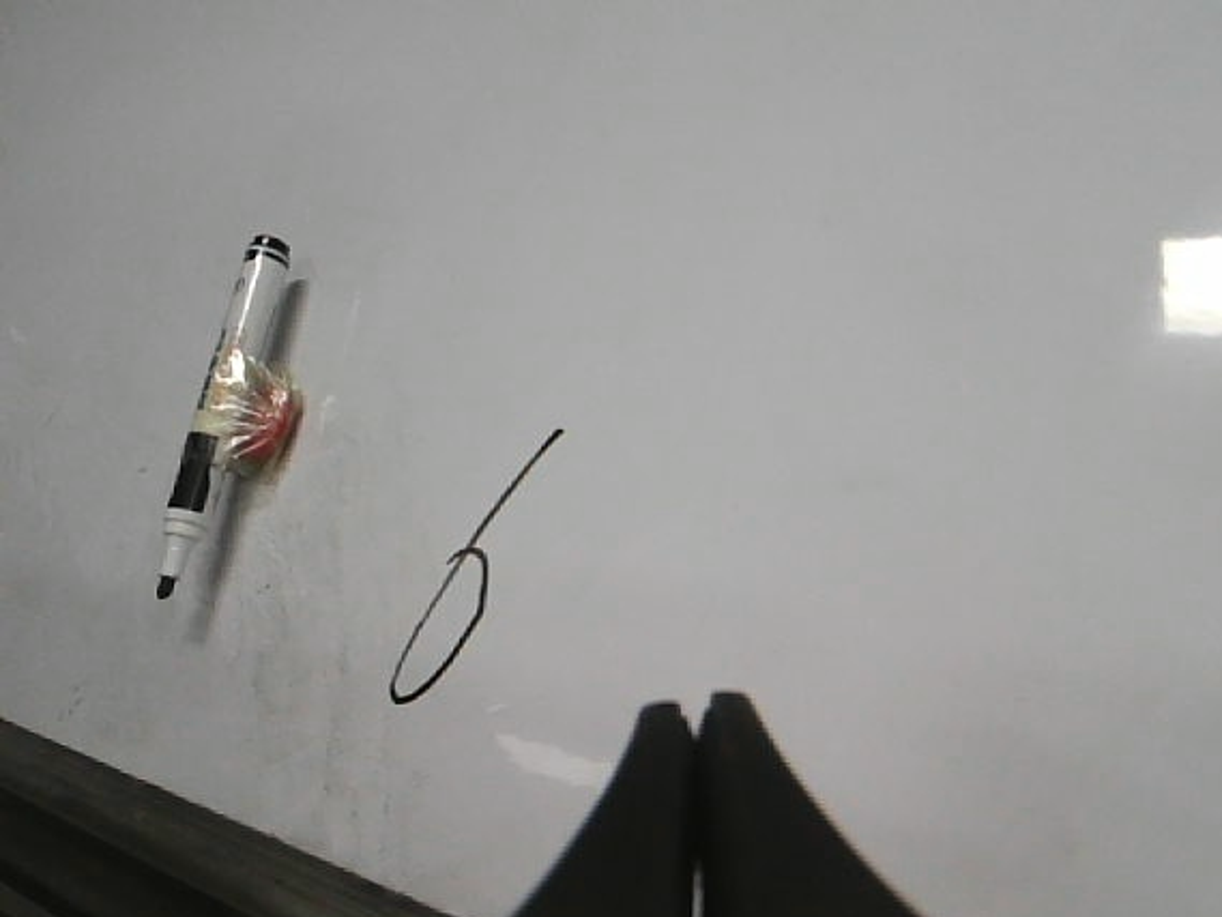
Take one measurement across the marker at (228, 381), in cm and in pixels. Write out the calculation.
Real size ≈ 14.1 cm
Edges: (160, 598), (274, 237)
Size in the image = √((274 - 160)² + (598 - 237)²) = 379 px
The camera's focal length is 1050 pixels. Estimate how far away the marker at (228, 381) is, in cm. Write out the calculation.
Depth = focal length · real size / size in the image = 1050 · 14.1 / 379 = 39.1 cm
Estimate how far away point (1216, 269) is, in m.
0.233
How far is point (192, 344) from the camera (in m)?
0.457
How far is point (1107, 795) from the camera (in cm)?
21.1
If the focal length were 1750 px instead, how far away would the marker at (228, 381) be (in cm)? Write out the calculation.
Depth = focal length · real size / size in the image = 1750 · 14.1 / 379 = 65.1 cm
